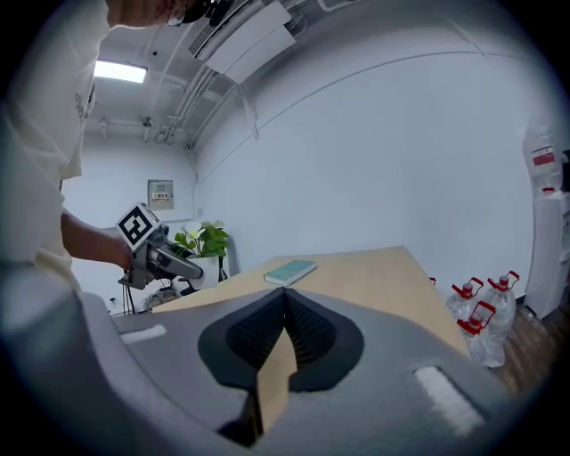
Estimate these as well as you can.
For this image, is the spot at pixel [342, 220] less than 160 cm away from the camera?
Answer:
Yes.
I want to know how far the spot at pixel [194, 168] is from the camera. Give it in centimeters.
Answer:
221.7
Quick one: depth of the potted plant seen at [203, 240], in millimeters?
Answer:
240
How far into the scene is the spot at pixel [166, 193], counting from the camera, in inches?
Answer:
71.4
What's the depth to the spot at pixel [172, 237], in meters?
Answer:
1.851
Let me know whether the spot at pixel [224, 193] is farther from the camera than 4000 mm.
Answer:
No.
